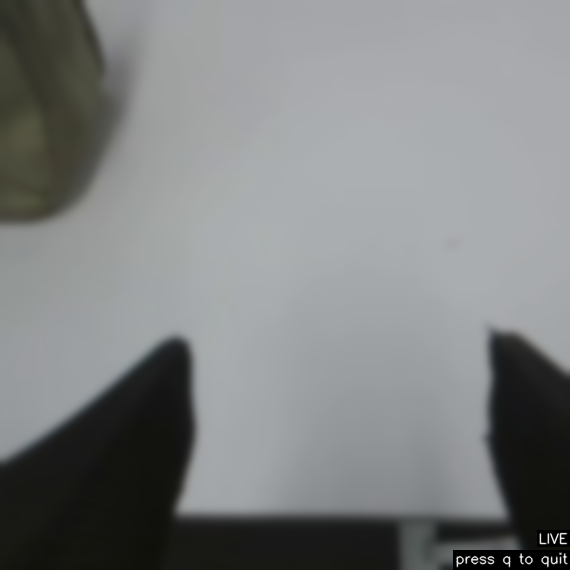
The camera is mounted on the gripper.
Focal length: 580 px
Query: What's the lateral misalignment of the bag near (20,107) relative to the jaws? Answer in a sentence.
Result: The TCP must translate sideways to align with the bag near (20,107), by 204 mm to the left.
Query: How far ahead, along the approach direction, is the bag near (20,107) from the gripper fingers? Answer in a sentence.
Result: The approach-axis offset between the TCP and the bag near (20,107) is 295 mm.
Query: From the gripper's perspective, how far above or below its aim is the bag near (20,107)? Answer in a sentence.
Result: The tool-frame vertical offset from the gripper line to the bag near (20,107) comes out to 8 mm up.
